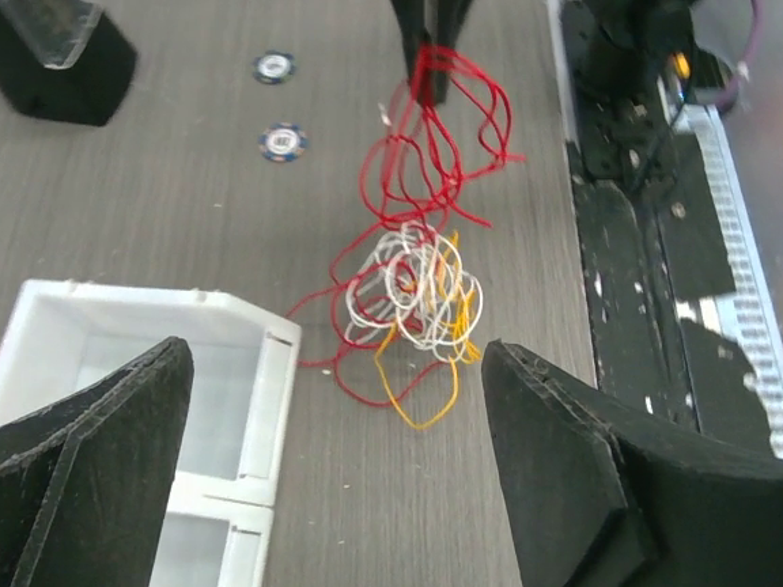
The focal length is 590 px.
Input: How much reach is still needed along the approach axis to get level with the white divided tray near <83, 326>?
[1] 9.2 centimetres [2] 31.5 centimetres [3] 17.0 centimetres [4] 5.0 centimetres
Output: 3
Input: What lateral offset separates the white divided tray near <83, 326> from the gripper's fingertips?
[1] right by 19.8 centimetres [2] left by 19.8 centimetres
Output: 2
